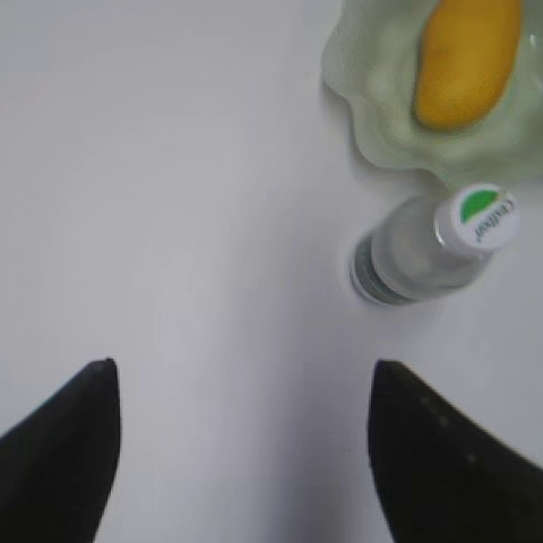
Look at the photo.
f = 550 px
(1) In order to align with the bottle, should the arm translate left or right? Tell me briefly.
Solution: right
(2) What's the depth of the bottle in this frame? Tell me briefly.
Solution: 0.279 meters from the camera.
